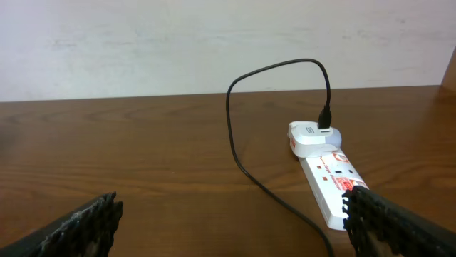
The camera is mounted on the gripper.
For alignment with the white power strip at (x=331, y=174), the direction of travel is right.
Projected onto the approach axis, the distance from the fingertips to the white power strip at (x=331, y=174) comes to 0.174 meters.
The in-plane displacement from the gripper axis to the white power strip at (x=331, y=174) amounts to 0.135 meters right and 0.107 meters down.
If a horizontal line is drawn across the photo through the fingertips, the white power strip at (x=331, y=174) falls above it.
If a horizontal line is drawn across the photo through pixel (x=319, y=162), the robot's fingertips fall below it.
